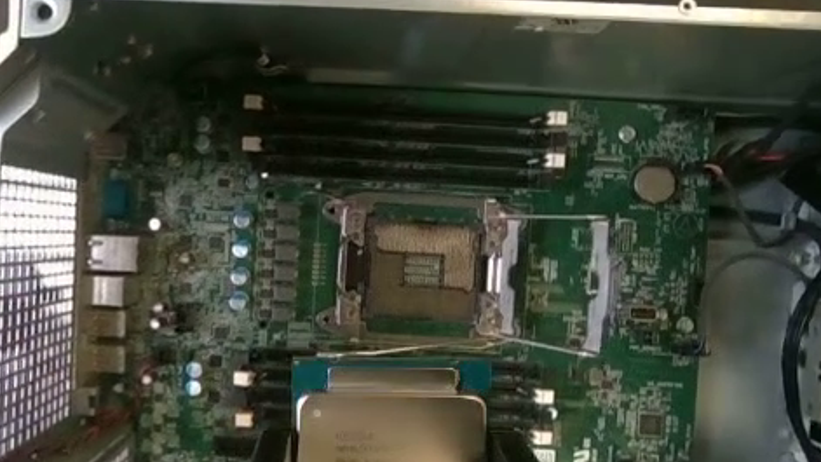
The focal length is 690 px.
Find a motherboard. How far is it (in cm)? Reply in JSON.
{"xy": [515, 232], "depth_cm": 33.6}
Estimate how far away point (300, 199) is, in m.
0.353
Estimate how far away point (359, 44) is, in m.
0.279
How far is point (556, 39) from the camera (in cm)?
25.8
